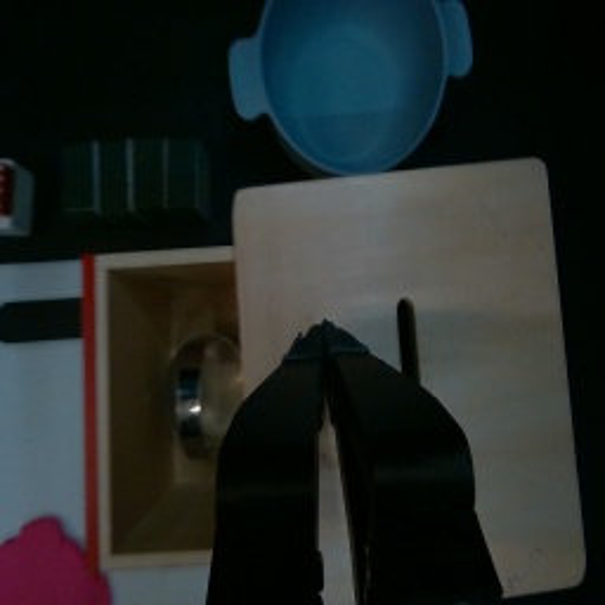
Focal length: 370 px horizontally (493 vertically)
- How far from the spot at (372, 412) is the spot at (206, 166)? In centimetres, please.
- 21.1 cm
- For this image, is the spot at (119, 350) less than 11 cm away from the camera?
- no
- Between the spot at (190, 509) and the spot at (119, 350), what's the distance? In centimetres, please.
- 7.4 cm
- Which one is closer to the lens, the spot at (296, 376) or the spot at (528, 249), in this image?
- the spot at (296, 376)
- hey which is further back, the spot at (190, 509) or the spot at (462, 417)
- the spot at (190, 509)
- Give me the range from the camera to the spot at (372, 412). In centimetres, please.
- 8.3 cm
